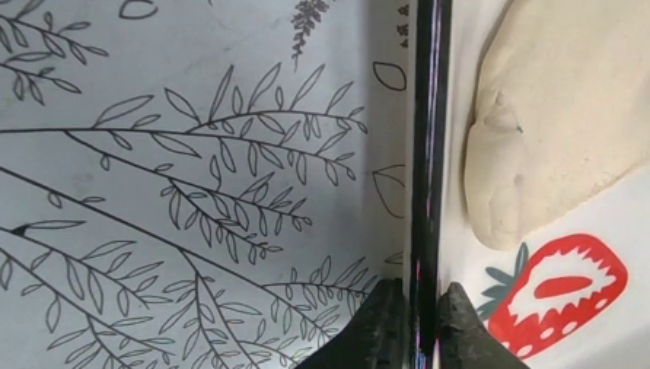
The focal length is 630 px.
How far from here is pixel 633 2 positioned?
132 mm

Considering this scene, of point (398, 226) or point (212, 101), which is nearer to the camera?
point (212, 101)

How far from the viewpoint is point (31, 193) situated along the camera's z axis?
0.337 ft

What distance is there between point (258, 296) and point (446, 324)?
0.144 feet

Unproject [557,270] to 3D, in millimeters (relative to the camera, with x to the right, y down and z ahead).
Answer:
(67, 25, 174)

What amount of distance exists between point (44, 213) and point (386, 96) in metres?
0.062

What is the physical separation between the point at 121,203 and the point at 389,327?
0.049 metres

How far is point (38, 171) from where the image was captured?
10.2 cm

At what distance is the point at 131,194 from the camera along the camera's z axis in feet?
0.361

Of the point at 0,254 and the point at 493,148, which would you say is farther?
the point at 493,148

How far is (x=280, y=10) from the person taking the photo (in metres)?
0.105

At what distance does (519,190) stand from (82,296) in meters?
0.093

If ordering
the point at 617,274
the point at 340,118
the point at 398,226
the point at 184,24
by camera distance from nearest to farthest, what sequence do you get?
1. the point at 184,24
2. the point at 340,118
3. the point at 398,226
4. the point at 617,274

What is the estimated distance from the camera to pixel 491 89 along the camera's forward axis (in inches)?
4.97

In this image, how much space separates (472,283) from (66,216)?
0.316ft

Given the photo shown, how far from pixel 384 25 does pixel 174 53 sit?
0.122 feet

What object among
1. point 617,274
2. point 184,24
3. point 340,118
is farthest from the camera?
point 617,274

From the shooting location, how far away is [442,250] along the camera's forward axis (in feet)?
0.482

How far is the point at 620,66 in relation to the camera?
0.459 feet

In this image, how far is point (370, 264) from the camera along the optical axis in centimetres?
14.3

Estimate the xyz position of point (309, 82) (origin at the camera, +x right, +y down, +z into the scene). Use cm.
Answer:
(-0.2, -1.8, 11.4)

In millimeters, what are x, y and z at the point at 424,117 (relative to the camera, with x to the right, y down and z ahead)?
(19, -12, 116)

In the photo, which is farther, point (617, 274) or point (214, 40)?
point (617, 274)
